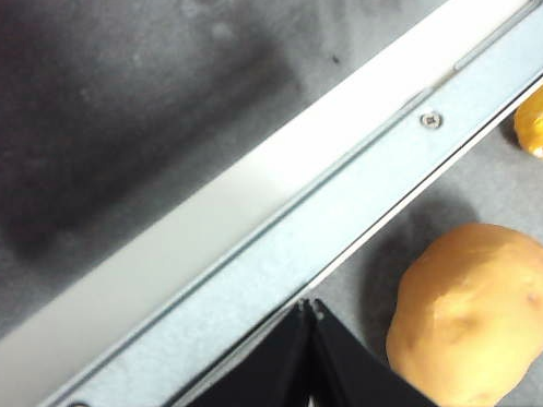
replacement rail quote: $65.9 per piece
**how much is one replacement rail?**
$65.9

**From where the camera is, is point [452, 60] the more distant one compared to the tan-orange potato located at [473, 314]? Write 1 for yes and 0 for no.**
0

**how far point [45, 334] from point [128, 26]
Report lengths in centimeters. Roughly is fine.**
Roughly 14 cm

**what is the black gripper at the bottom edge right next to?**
the metal rail

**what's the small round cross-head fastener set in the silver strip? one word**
screw

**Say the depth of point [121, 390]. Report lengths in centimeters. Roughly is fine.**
Roughly 14 cm

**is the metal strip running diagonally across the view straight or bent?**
straight

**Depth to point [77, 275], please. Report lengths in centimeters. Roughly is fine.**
Roughly 21 cm

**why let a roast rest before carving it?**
Resting lets the juices settle so less runs out when you cut it.

